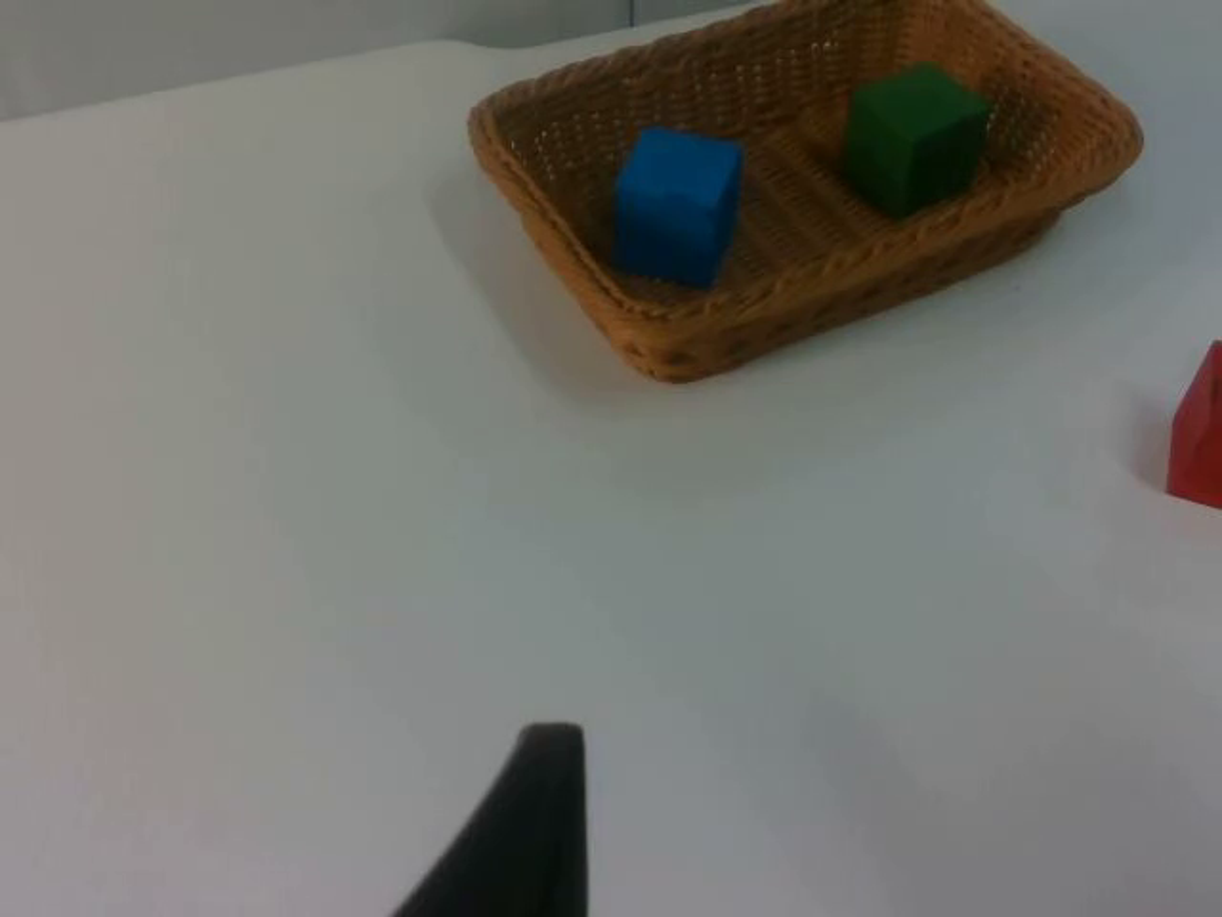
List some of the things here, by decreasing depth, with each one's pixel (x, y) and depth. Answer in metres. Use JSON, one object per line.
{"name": "brown wicker basket", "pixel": [806, 256], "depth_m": 0.591}
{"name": "green cube", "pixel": [915, 140], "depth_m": 0.568}
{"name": "blue cube", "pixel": [676, 191], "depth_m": 0.540}

